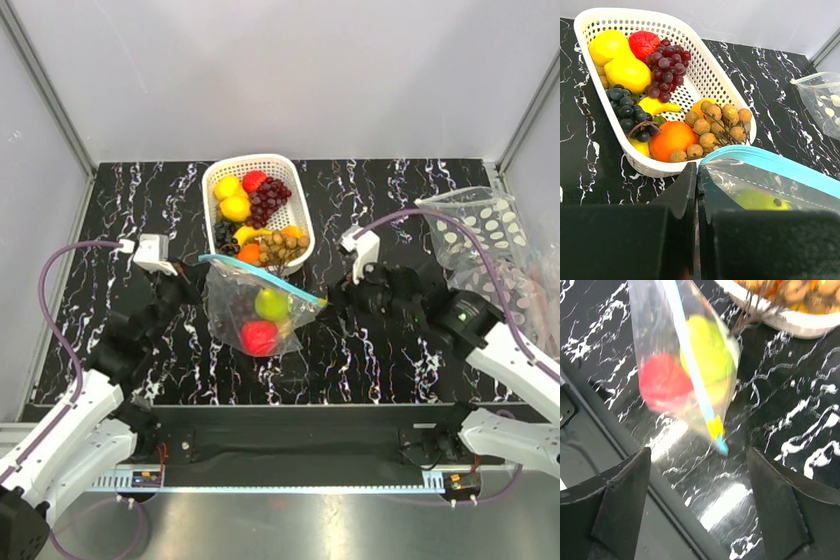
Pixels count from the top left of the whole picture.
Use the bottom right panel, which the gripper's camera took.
Input: What's the range from the camera to the point at 817,308?
Output: 288 millimetres
Input: how far away is the point at 817,308 from the point at 576,466
Output: 465 millimetres
Input: Is the point at 579,375 more than 310 millimetres from where the picture was taken?
Output: Yes
Input: Which is more close to camera, the point at 614,527 or the point at 576,466?
Output: The point at 614,527
